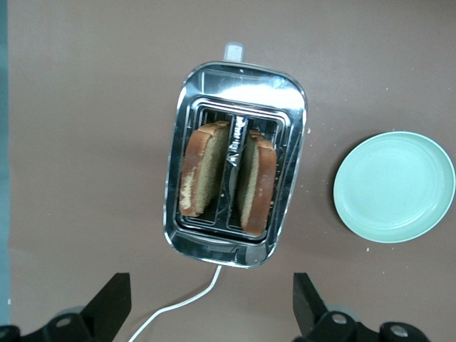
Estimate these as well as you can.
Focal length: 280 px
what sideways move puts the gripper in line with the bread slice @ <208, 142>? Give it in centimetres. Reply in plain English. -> To line the gripper up with the bread slice @ <208, 142>, it needs to move 1.3 centimetres left.
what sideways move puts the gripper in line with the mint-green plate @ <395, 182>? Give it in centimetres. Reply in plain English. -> To line the gripper up with the mint-green plate @ <395, 182>, it needs to move 30.0 centimetres right.
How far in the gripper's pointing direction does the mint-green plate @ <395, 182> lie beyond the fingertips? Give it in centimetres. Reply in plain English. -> Counting only the direction the gripper points, the mint-green plate @ <395, 182> is ahead of the jaw tips by 32.2 centimetres.
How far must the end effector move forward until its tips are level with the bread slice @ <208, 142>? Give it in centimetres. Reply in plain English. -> Projected onto the approach axis, the distance from the fingertips to the bread slice @ <208, 142> comes to 13.4 centimetres.
